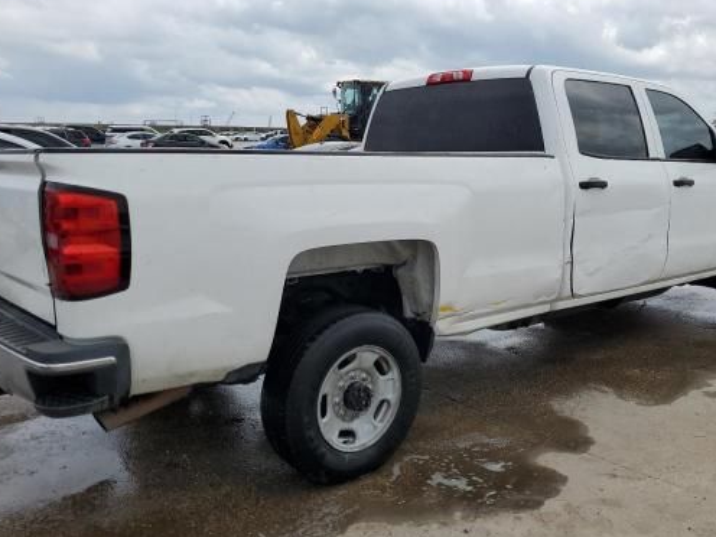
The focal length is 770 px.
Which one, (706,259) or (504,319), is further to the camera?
(706,259)

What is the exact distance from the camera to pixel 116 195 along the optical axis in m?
2.69

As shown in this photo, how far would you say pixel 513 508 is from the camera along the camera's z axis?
131 inches

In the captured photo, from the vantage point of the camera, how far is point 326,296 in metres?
3.71

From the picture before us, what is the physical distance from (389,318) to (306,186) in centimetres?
80

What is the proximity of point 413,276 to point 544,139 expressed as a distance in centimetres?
127

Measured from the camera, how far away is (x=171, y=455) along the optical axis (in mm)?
4010

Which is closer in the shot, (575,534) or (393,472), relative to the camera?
(575,534)

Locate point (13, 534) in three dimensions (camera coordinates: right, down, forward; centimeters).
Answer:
(-142, 110, 322)

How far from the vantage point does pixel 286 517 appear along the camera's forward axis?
10.9ft

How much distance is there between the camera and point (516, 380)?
5.18 meters

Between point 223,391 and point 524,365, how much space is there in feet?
7.03

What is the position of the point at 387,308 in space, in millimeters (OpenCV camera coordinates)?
(155, 207, 3987)

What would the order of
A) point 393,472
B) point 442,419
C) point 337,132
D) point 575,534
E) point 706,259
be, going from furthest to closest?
point 337,132, point 706,259, point 442,419, point 393,472, point 575,534

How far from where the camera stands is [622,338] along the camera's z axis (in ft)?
20.4

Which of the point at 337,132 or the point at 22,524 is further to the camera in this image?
the point at 337,132

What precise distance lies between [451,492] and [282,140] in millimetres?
32986

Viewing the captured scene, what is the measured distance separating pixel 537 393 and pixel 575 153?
1.55m

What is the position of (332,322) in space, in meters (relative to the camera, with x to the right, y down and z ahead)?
(-0.11, 0.24, 3.40)

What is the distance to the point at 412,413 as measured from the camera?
3.71 metres

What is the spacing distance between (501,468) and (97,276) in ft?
7.08

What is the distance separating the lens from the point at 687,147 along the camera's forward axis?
5.47 m

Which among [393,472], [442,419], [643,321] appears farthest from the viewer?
[643,321]
